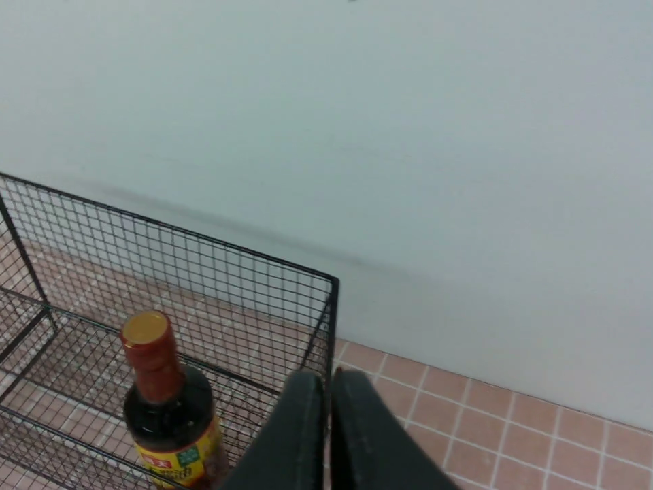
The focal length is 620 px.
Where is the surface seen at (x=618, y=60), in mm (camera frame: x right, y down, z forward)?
(182, -115, 399)

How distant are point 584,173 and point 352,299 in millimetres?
274

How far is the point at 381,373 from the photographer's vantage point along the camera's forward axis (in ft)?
2.228

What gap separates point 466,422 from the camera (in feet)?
2.112

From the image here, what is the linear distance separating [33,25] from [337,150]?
0.295 meters

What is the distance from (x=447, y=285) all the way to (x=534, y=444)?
0.626ft

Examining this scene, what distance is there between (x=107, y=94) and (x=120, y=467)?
350 millimetres

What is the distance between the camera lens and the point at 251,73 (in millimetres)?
499

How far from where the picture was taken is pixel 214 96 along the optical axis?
52.8 centimetres

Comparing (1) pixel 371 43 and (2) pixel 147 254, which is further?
(2) pixel 147 254

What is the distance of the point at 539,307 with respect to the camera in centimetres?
57.4

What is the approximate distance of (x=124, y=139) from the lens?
23.81 inches

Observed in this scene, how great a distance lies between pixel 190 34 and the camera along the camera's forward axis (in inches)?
19.40

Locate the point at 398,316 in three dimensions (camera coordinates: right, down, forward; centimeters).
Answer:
(7.5, 7.5, 65.0)

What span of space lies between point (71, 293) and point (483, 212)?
1.646 feet

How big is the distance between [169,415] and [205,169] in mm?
279

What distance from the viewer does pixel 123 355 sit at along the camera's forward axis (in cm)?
67.5

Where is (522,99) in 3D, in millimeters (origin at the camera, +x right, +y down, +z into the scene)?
(135, -100, 437)

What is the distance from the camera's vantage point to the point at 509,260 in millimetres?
545

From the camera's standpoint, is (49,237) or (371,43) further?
(49,237)
